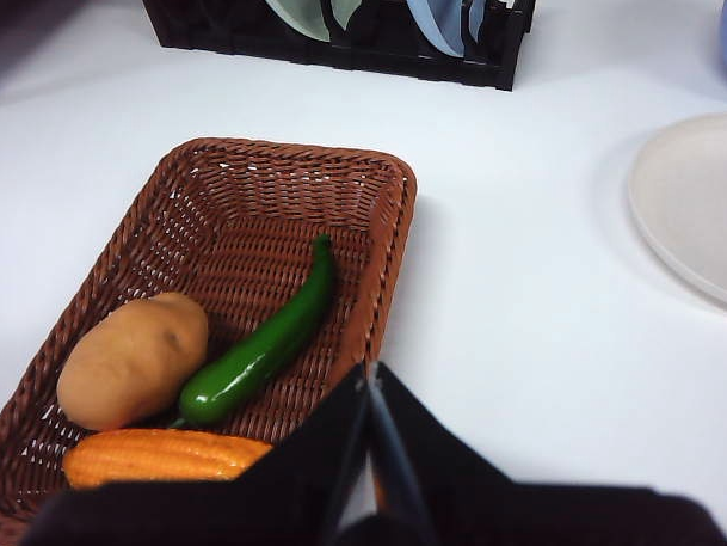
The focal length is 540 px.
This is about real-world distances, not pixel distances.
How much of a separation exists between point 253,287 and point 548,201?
9.72 inches

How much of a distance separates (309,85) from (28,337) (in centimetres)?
35.3

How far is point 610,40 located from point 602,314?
352mm

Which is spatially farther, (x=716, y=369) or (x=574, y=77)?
(x=574, y=77)

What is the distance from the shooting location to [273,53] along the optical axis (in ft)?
1.968

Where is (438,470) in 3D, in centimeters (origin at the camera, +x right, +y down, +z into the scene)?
(1.1, 3.0, 8.1)

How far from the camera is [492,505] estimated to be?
2.16 inches

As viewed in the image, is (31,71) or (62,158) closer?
(62,158)

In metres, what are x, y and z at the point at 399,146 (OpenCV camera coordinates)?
(0.033, -0.118, 0.500)

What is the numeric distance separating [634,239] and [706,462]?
0.168 meters

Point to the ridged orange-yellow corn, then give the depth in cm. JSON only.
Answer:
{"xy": [164, 456], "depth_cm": 28.4}

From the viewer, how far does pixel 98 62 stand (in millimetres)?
632

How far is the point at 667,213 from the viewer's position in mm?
412

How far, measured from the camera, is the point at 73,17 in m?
0.705

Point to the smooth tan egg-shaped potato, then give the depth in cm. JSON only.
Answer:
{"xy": [133, 360], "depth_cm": 29.5}

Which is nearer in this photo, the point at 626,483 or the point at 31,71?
the point at 626,483

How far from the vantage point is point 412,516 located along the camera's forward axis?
8.0 cm

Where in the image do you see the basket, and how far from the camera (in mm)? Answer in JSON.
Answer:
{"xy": [216, 239], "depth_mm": 432}

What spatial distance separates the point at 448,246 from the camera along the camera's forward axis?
42.2 cm

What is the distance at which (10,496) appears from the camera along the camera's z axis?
285 mm

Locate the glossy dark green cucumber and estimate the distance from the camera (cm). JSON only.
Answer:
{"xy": [264, 339], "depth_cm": 33.2}
